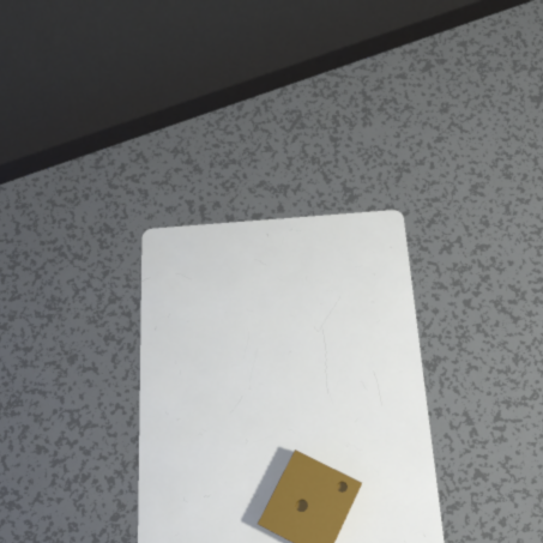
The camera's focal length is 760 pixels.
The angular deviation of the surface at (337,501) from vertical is 90°.
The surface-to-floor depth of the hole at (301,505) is 0.9 cm.
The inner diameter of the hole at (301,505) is 1.1 cm.
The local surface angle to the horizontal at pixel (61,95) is 90°.
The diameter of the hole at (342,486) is 1.0 cm.
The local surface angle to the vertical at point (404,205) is 90°.
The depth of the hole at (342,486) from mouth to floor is 0.7 cm.
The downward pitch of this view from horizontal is 67°.
